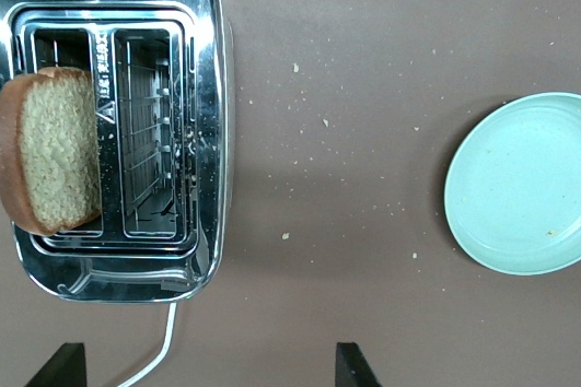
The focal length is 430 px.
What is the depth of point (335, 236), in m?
0.483
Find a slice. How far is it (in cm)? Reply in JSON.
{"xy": [46, 165], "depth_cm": 25.6}
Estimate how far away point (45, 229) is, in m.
0.260
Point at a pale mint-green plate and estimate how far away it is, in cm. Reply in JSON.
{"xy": [515, 178], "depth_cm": 46.1}
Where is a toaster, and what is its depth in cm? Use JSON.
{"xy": [117, 7], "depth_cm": 25.9}
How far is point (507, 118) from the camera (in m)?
0.443
